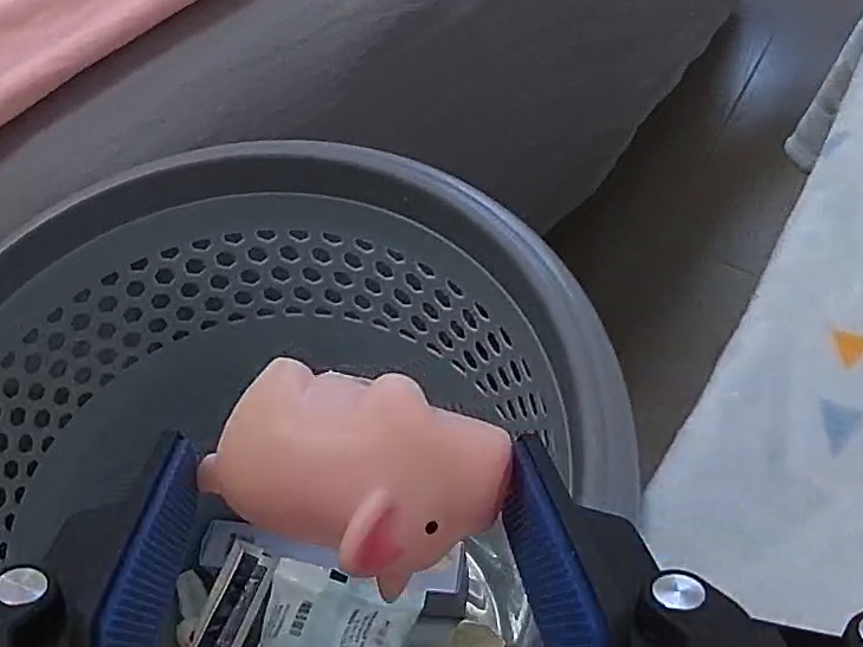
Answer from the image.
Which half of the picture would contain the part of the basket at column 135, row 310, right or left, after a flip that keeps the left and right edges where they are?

Left.

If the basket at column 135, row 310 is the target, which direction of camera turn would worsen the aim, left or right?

Right.

